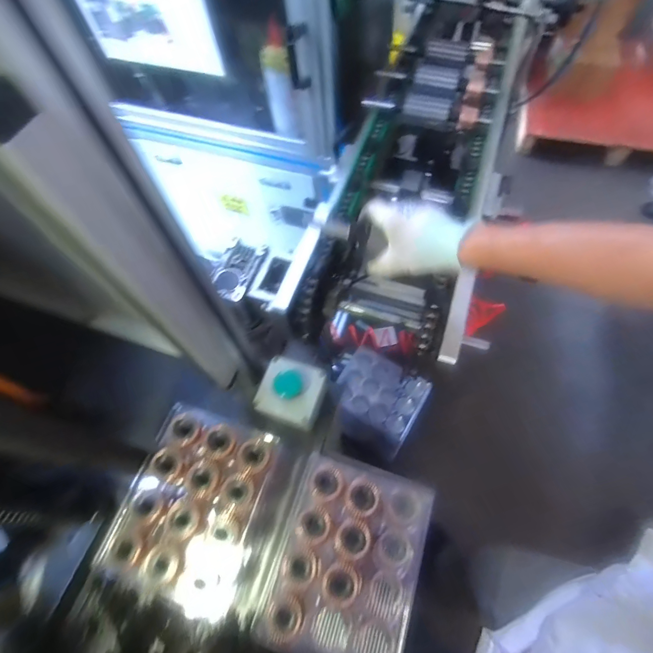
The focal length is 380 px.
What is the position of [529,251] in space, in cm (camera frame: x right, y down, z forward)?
(20.3, -7.5, 37.7)

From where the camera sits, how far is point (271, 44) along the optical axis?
739 millimetres

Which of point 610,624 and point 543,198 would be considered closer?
point 610,624

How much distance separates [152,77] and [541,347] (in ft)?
4.538

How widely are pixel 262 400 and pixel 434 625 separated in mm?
970

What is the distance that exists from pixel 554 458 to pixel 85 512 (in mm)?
1421

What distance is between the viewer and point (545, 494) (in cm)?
136.8

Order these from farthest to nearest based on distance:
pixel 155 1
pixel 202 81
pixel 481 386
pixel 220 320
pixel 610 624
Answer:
pixel 481 386 > pixel 202 81 > pixel 155 1 > pixel 220 320 > pixel 610 624

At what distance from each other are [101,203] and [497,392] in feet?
4.784

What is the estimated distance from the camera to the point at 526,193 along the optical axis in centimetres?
207.1

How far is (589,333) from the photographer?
1122 millimetres

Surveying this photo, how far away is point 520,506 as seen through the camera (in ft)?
4.643

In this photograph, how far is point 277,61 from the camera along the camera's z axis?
29.15 inches

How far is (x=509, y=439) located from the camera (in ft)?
4.672

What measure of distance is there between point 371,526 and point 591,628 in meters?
0.206

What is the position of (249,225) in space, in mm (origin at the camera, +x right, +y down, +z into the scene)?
(-249, -330, 1228)

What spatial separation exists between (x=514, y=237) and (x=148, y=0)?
815mm

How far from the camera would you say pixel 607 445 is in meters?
1.213

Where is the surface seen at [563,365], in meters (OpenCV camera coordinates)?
(0.775, 0.127, 1.234)

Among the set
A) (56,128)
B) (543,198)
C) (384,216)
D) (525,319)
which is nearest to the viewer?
(56,128)

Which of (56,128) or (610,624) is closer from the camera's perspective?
(56,128)

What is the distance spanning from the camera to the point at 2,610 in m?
0.418

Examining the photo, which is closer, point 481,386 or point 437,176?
point 437,176
